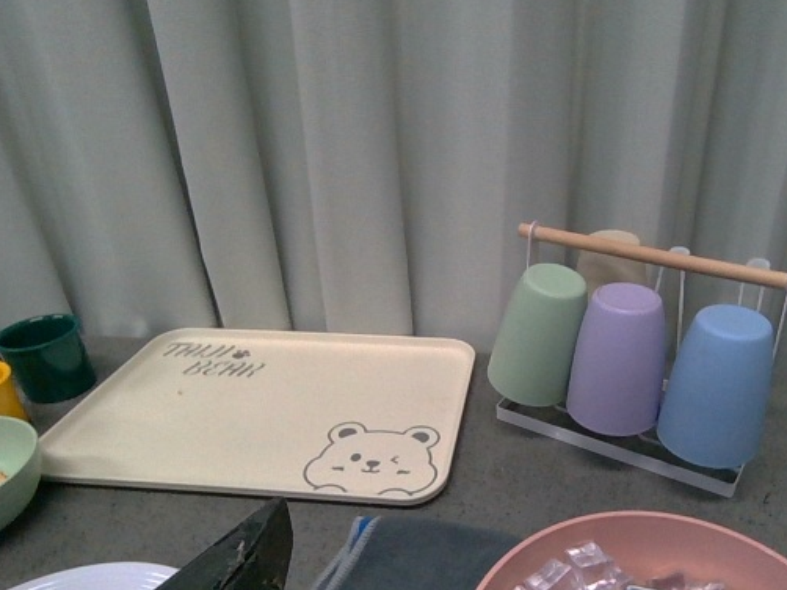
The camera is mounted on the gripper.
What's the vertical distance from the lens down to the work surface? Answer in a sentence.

It's 35.4 centimeters up.

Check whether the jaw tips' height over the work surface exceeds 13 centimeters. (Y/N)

Y

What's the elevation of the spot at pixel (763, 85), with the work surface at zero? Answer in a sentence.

Its height is 29.0 centimeters.

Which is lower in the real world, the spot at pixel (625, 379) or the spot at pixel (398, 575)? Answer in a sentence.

The spot at pixel (398, 575) is lower.

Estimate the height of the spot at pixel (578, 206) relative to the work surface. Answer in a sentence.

Its height is 16.8 centimeters.

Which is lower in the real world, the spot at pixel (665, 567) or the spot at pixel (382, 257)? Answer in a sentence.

It's the spot at pixel (665, 567).

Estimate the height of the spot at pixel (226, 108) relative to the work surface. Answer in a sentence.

Its height is 27.2 centimeters.

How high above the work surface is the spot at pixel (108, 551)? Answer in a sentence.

Its height is 0.0 centimeters.

